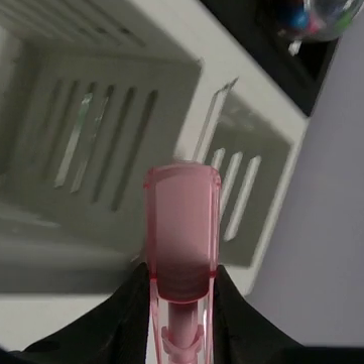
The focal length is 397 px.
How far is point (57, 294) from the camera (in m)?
0.120
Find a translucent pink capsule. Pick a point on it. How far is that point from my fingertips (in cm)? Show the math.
Where the fingertips would meet: pixel (181, 272), depth ≈ 14.9 cm
Translucent pink capsule: pixel (182, 217), depth ≈ 13.7 cm
Ahead = object depth − fingertip depth = 13.7 − 14.9 = -1.2 cm
Right of the fingertips ≈ 0.1 cm
Down from the fingertips ≈ -2.0 cm
Distance = √(ahead² + right² + down²) = √((-1.2)² + 0.1² + (-2.0)²) = 2.3 cm
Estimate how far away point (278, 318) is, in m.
0.508
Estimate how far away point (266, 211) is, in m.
0.223
